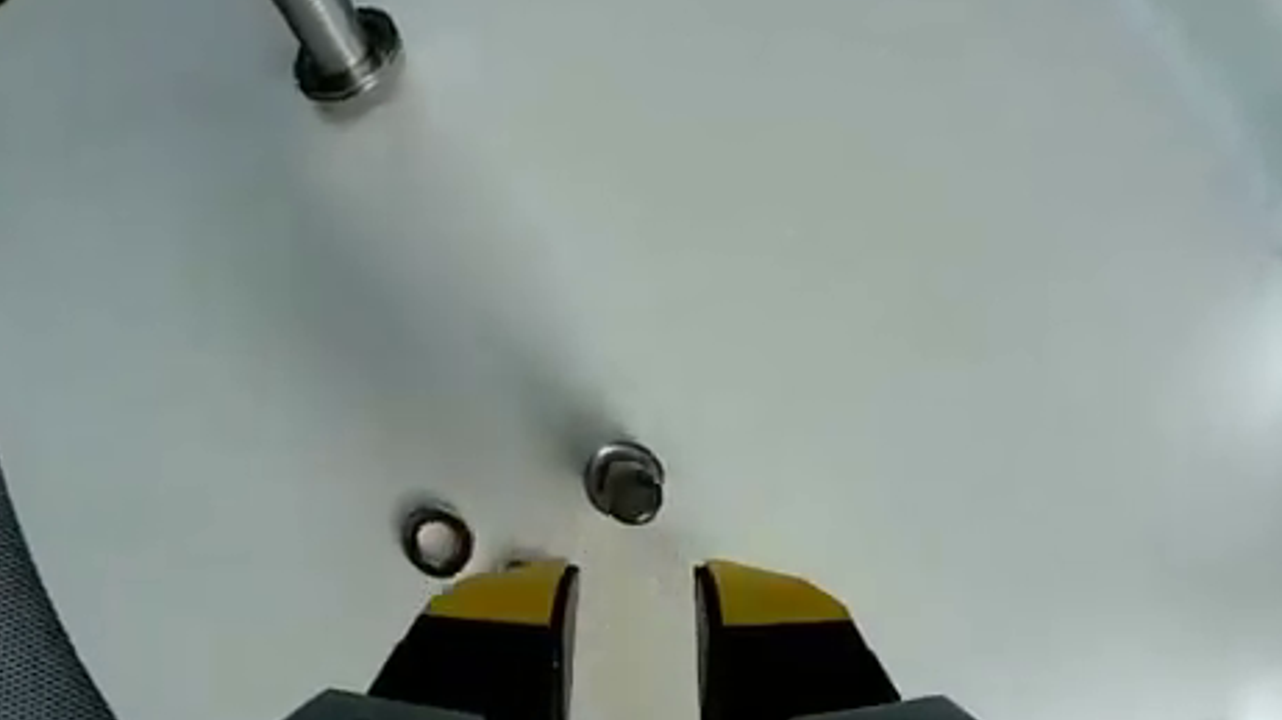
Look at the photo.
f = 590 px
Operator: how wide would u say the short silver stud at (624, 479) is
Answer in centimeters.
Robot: Around 1.9 centimeters
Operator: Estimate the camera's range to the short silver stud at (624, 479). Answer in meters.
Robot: Around 0.135 meters
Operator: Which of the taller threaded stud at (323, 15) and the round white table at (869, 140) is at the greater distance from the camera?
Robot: The round white table
